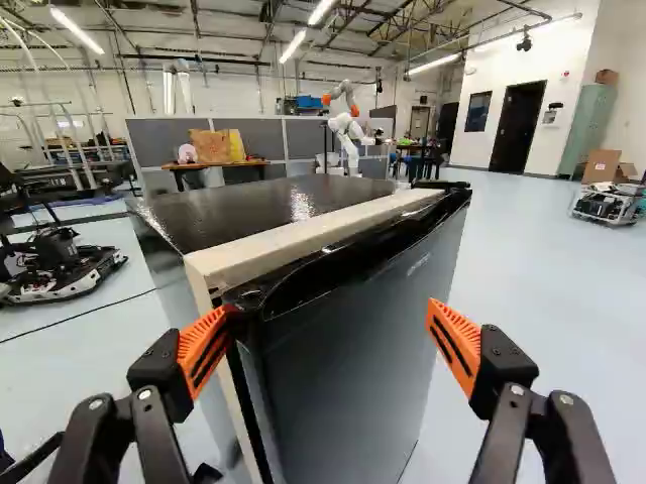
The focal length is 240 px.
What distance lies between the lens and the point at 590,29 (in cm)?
410.8

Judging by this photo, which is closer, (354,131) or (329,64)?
(354,131)

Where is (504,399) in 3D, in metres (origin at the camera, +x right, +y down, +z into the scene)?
(0.072, 0.062, 0.100)

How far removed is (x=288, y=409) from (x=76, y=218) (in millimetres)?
4650

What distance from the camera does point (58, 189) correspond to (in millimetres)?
3746

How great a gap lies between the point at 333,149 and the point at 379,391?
3257 mm

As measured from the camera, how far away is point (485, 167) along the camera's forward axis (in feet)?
21.424

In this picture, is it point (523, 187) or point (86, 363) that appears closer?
point (86, 363)

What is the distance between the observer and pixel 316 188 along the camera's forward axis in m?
0.471

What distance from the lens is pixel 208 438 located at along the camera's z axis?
2.535 feet

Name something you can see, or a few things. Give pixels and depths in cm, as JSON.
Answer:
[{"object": "fridge door", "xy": [348, 353], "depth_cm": 24.6}, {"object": "pale strip", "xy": [304, 235], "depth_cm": 23.1}]

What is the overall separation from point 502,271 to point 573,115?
18.229ft

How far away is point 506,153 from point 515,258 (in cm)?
559.3

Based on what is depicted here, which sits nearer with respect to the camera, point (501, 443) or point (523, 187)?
point (501, 443)

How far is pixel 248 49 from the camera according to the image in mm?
5502

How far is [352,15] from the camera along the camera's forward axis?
5.355 m

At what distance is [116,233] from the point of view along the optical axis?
8.937ft

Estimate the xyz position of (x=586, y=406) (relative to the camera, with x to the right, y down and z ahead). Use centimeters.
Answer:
(10.4, 6.3, 9.4)
